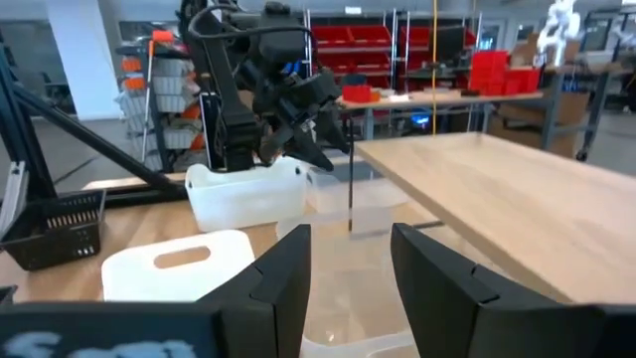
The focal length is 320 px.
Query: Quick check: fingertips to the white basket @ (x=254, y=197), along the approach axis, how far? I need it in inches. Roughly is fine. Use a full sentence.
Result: The axial distance from the jaws to the white basket @ (x=254, y=197) is 14 in.
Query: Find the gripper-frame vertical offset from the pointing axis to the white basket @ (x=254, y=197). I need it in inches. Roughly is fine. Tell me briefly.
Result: You'd move 6 in down.
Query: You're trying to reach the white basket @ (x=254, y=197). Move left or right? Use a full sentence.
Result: To bring the tool in line with the white basket @ (x=254, y=197), nudge it left.
